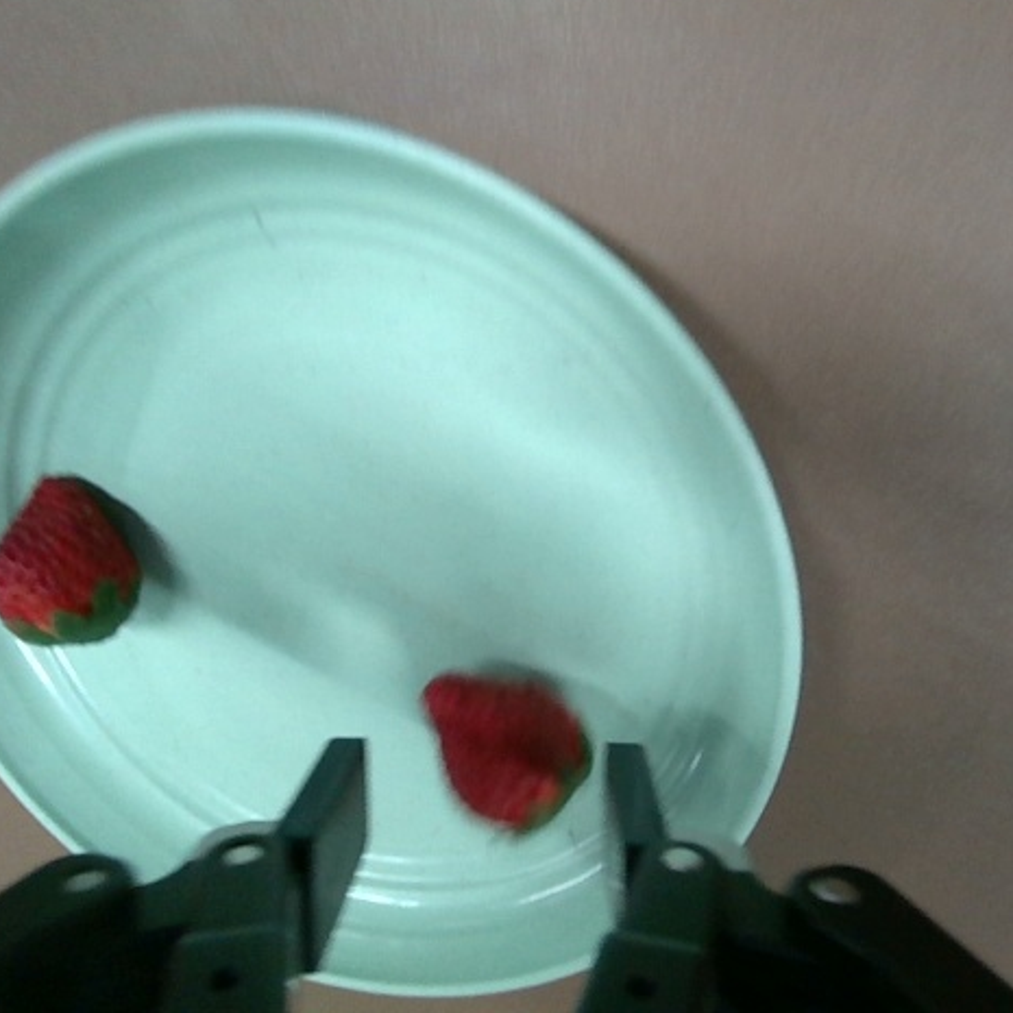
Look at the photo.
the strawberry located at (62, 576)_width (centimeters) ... 3.1
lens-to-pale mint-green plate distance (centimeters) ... 17.6
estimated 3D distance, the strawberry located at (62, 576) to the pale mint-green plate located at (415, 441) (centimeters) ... 8.3
